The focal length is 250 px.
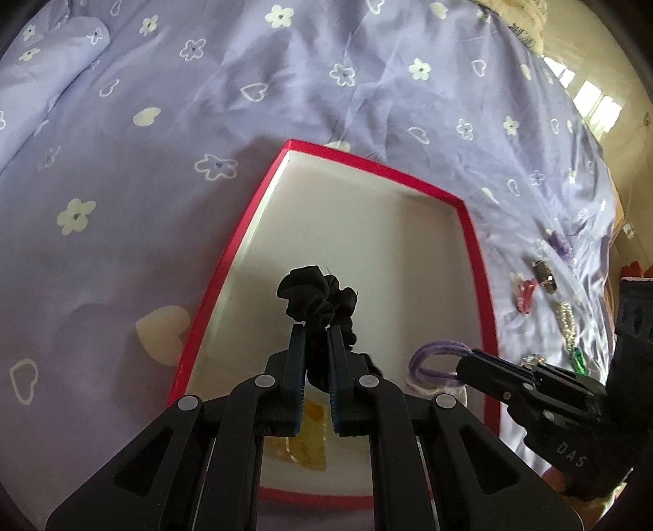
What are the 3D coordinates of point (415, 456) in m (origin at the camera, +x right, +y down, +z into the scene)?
(0.023, 0.044, 0.043)

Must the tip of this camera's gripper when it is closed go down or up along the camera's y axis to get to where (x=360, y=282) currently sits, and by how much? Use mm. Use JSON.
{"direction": "up", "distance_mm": 24}

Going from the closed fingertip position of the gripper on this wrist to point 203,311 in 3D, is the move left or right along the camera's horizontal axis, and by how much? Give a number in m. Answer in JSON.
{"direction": "left", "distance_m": 0.062}

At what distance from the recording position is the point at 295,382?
7.8 cm

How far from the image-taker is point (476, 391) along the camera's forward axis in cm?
15.0

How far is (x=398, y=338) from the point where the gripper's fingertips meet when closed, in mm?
76

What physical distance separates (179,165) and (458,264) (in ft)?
0.939

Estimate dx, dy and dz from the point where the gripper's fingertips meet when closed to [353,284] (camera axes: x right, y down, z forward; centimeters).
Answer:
(2.9, -2.3, 5.9)

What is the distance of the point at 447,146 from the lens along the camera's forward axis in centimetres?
32.6

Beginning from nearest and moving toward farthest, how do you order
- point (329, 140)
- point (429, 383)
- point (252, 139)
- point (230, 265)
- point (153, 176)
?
point (429, 383) < point (230, 265) < point (153, 176) < point (252, 139) < point (329, 140)

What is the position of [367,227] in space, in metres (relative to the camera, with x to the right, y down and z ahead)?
(0.047, -0.037, 0.223)

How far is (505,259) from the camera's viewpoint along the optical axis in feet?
0.838

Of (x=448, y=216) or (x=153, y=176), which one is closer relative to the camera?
(x=153, y=176)

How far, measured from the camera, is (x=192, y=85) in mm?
244

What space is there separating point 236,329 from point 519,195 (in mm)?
532

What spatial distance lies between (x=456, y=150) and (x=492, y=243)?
0.176 meters

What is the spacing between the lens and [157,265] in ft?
0.493

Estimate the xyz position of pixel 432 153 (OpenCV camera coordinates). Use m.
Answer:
(0.165, -0.162, 0.302)

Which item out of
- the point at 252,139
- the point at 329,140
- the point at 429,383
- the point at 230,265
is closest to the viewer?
the point at 429,383

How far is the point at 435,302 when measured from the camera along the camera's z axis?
19.7 centimetres

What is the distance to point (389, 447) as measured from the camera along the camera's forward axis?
48 millimetres

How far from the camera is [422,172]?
285mm

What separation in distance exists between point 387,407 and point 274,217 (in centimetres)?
17.3

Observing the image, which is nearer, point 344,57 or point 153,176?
point 153,176

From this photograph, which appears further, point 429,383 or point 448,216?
point 448,216

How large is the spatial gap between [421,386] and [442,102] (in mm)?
443

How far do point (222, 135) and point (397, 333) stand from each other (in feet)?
0.835
